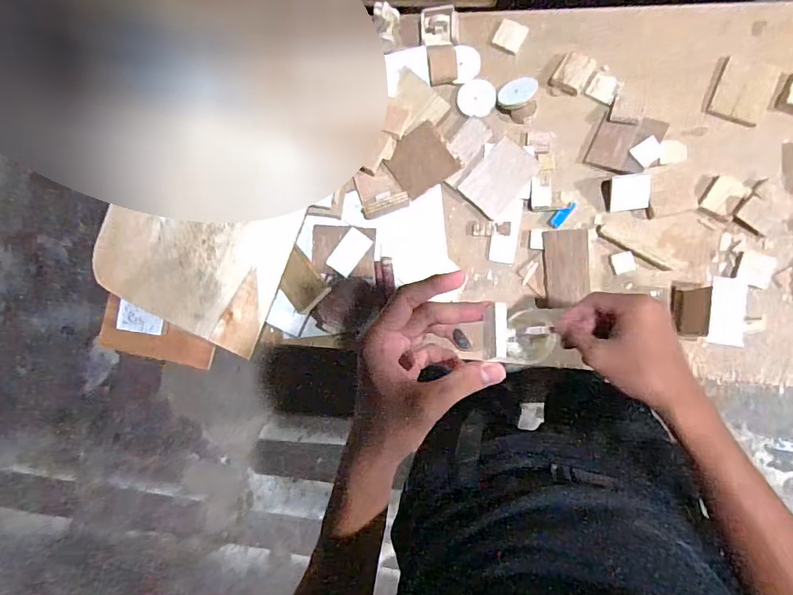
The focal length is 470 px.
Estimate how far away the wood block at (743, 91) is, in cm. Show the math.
Edges: (754, 61), (732, 122)
Actual size ≈ 9.0 cm
Size in the image = √((754 − 732)² + (122 − 61)²) = 65 px
Depth = focal length × actual size ÷ size in the image = 470 × 9.0 ÷ 65 = 65.1 cm
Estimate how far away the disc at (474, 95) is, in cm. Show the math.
Edges: (456, 98), (496, 98)
Actual size ≈ 6.0 cm
Size in the image = 496 − 456 = 40 px
Depth = focal length × actual size ÷ size in the image = 470 × 6.0 ÷ 40 = 70.5 cm
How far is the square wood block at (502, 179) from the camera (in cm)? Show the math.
Edges: (523, 148), (475, 207)
Actual size ≈ 11.1 cm
Size in the image = √((523 − 475)² + (207 − 148)²) = 76 px
Depth = focal length × actual size ÷ size in the image = 470 × 11.1 ÷ 76 = 68.6 cm
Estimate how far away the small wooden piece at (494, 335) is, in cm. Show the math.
Edges: (495, 302), (495, 361)
Actual size ≈ 4.1 cm
Size in the image = 361 − 302 = 59 px
Depth = focal length × actual size ÷ size in the image = 470 × 4.1 ÷ 59 = 32.7 cm
